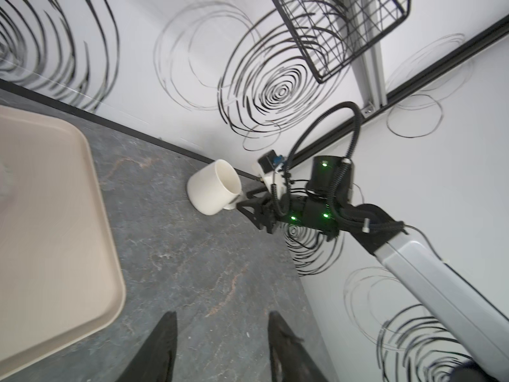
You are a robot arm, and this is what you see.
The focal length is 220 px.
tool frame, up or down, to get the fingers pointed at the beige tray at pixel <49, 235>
down

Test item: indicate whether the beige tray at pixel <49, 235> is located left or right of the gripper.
left

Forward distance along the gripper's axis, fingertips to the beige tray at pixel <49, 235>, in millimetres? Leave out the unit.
146

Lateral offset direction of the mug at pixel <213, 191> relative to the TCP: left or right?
left

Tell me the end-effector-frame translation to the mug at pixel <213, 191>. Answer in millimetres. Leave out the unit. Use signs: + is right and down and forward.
[-14, 94, 323]

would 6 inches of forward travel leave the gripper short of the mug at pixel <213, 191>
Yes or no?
yes

